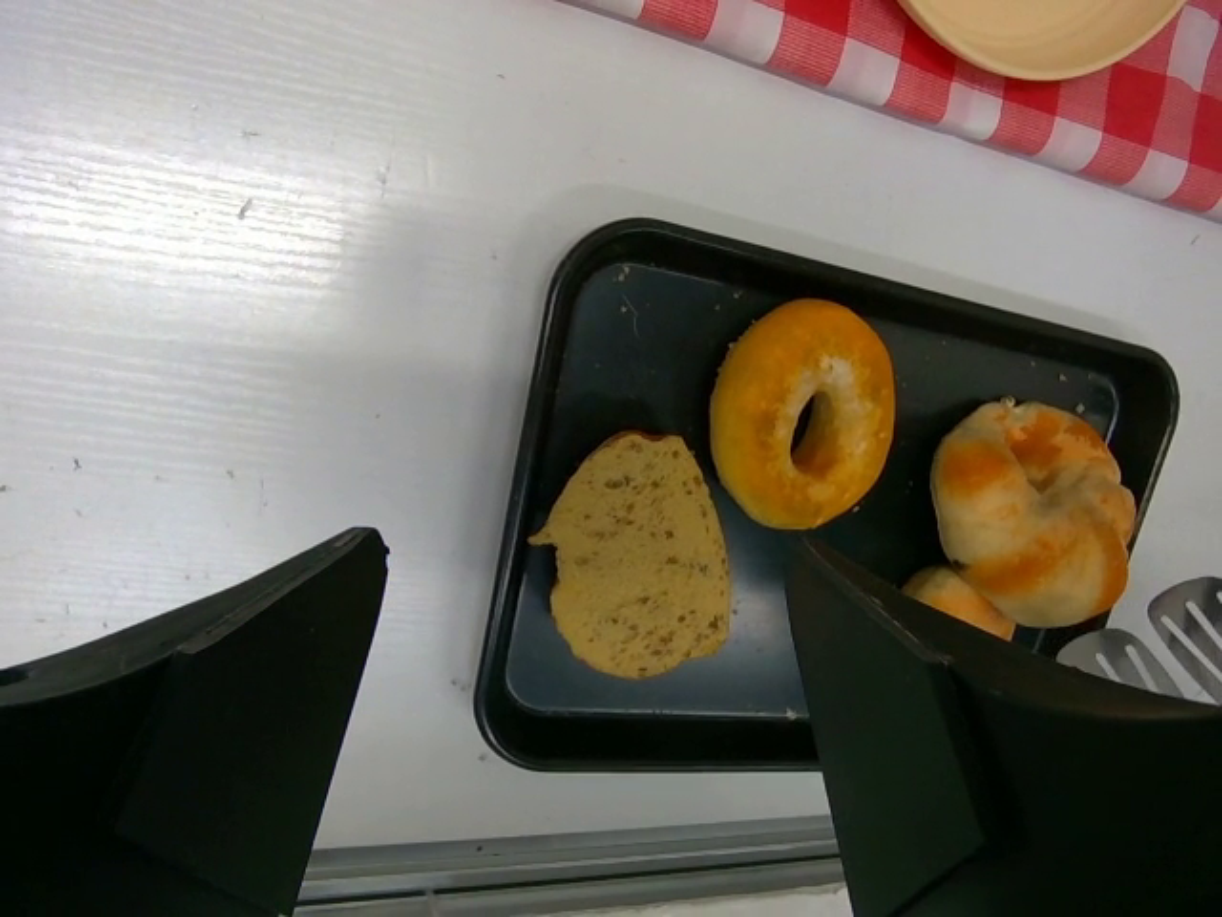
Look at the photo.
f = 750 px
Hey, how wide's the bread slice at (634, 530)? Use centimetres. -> approximately 7.4 centimetres
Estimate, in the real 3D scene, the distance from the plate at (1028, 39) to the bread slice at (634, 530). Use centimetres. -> approximately 27.2 centimetres
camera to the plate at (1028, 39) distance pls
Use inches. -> approximately 12.6 inches
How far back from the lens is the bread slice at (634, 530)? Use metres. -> approximately 0.316 metres
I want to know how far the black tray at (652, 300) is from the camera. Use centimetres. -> approximately 31.8 centimetres
